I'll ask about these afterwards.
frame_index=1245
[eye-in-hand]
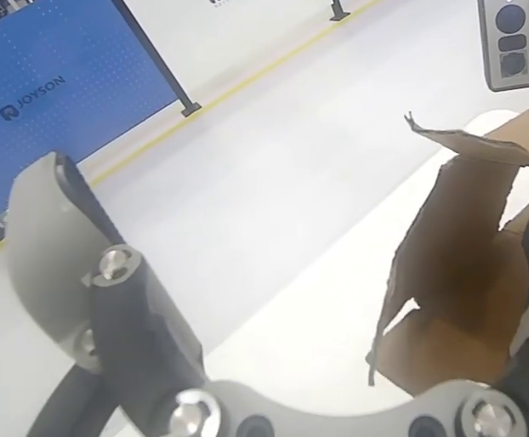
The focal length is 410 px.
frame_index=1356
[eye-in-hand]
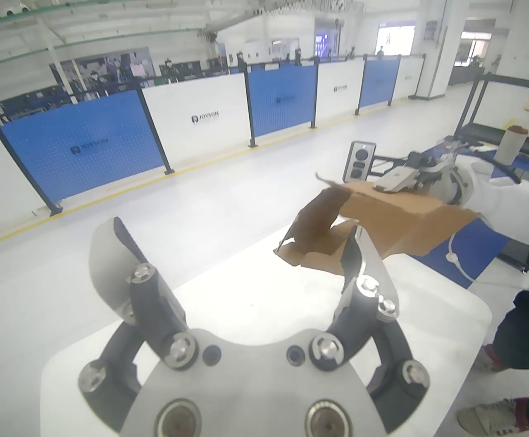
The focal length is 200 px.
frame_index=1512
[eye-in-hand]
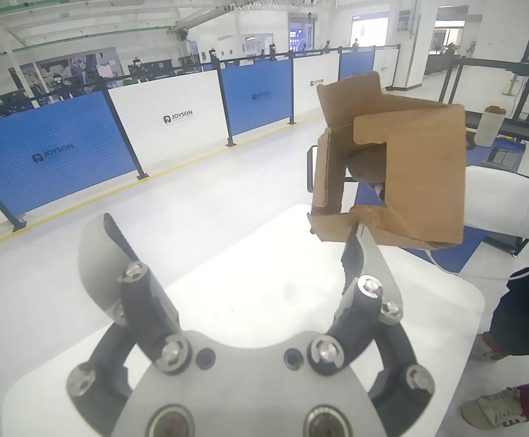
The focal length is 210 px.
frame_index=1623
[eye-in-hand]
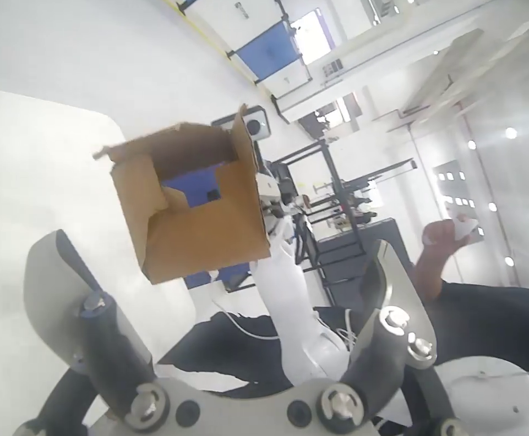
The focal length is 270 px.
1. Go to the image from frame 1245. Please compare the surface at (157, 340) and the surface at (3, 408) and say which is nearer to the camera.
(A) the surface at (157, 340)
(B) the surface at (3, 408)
(A)
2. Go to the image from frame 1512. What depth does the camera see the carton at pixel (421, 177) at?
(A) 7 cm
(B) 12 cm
(B)
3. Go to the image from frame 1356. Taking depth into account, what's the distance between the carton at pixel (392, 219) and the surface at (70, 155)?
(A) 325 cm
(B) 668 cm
(A)
